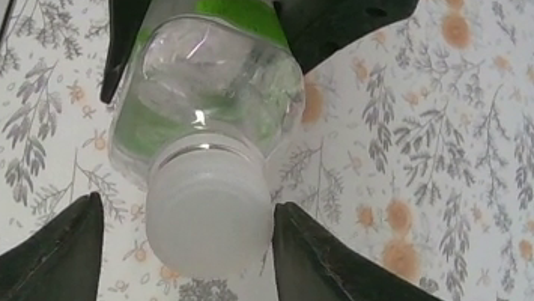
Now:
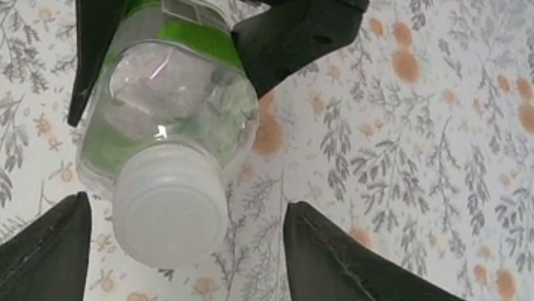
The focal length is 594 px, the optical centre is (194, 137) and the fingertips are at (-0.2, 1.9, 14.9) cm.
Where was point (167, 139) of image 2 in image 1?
[205, 127]
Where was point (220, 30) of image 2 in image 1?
[262, 1]
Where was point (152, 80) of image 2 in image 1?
[189, 60]
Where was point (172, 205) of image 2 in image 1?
[206, 204]
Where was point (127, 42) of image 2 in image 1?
[161, 18]
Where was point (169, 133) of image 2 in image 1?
[207, 119]
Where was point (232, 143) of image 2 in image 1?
[274, 126]
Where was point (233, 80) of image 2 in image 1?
[277, 58]
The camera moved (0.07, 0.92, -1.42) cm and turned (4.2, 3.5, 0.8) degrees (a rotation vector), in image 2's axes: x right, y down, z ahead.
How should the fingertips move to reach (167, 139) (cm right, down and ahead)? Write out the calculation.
Match in image 1: (205, 127)
Lens distortion: small
Without the rotation = (205, 127) rotated by (-4.2, -3.5, -0.8) degrees = (169, 171)
Shift in y = 171 − 139 = 32 px
Pixels from centre = 171 − 137 = 34 px
Depth = (focal length × move down − pixels from centre × move ahead) / shift = (594 × 0.92 − 34 × (-1.42)) / 32 = (546.48 − (-48.28)) / 32 = 594.76 / 32 = 18.6 cm
Right of the camera = (x − centre x) × depth / focal length = (167 − 194) × 18.6 / 594 = -0.8 cm
Down from the camera = (y − centre y) × depth / focal length = (139 − 137) × 18.6 / 594 = 0.1 cm
Offset = (right, down, depth) − fingertips = (-0.8, 0.1, 18.6) − (-0.2, 1.9, 14.9) = (-0.6, -1.8, 3.7) cm
If I closed now, would that point be between the fingertips? no
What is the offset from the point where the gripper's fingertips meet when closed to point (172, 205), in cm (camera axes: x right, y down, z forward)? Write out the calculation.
Match in image 1: (206, 204)
Lens distortion: small
Without the rotation = (206, 204) rotated by (-4.2, -3.5, -0.8) degrees = (171, 249)
Shift in y = 249 − 205 = 44 px
Pixels from centre = 249 − 137 = 112 px
Depth = (focal length × move down − pixels from centre × move ahead) / shift = (594 × 0.92 − 112 × (-1.42)) / 44 = (546.48 − (-159.04)) / 44 = 705.52 / 44 = 16.0 cm
Right of the camera = (x − centre x) × depth / focal length = (172 − 194) × 16.0 / 594 = -0.6 cm
Down from the camera = (y − centre y) × depth / focal length = (205 − 137) × 16.0 / 594 = 1.8 cm
Offset = (right, down, depth) − fingertips = (-0.6, 1.8, 16.0) − (-0.2, 1.9, 14.9) = (-0.4, -0.1, 1.1) cm
If I closed now, would that point be between the fingertips? maybe
